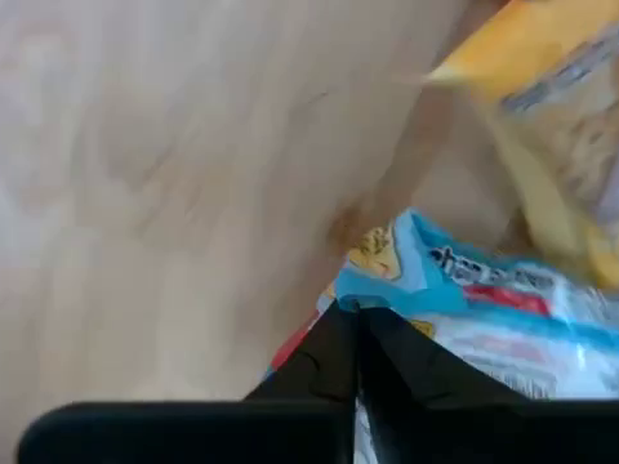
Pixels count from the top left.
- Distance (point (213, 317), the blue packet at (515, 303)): 9.3cm
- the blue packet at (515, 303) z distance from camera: 11.2cm
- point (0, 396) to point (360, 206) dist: 14.3cm
